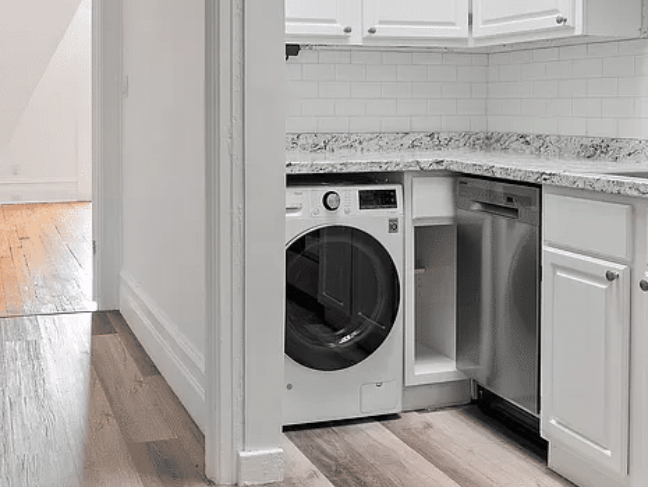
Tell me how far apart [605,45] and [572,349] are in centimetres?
130

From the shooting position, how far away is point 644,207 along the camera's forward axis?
93.8 inches

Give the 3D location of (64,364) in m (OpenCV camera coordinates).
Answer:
(-1.12, 0.51, 3.69)

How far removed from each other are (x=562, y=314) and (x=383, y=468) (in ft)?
2.37

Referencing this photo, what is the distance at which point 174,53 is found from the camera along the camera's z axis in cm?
325

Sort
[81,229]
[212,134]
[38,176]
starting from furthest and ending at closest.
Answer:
1. [38,176]
2. [81,229]
3. [212,134]

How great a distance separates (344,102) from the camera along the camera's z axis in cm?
374

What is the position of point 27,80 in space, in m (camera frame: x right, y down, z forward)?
(-3.00, -1.64, 8.32)

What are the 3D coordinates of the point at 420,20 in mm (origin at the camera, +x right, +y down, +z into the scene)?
(385, -914, 3508)

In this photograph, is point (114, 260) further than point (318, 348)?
Yes

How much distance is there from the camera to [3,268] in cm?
558

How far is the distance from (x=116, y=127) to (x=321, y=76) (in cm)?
139

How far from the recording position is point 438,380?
3.34 metres

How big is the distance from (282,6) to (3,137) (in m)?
6.75

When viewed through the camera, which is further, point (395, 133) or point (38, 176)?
point (38, 176)

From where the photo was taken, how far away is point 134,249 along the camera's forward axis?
436 cm

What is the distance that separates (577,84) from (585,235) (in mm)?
1116

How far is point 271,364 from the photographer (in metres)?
2.67

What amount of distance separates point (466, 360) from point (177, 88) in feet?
4.82

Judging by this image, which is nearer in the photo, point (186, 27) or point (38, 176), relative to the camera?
point (186, 27)

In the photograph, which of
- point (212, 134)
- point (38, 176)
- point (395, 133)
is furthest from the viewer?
point (38, 176)

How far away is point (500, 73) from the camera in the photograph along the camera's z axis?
12.9 ft

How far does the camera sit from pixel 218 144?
251cm
